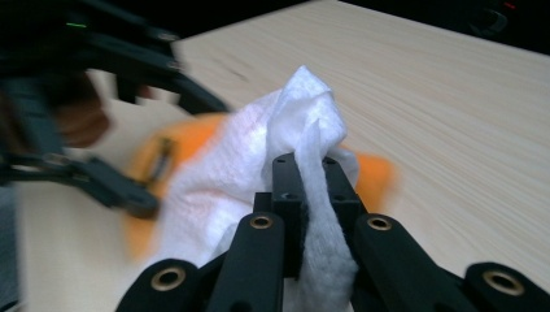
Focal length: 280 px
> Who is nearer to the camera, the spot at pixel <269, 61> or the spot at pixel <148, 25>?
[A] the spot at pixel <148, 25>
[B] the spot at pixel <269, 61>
A
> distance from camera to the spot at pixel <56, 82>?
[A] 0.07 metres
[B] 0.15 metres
B
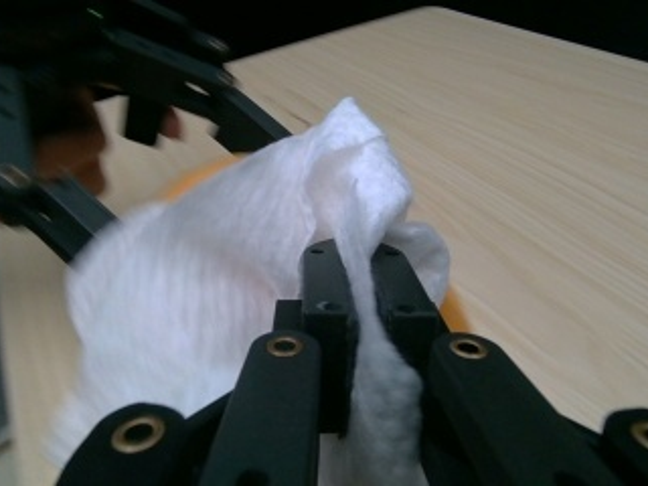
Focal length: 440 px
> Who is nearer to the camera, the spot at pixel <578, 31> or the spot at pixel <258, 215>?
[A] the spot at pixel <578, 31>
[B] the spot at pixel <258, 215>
B
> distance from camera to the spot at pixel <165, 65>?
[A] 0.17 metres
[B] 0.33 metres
A
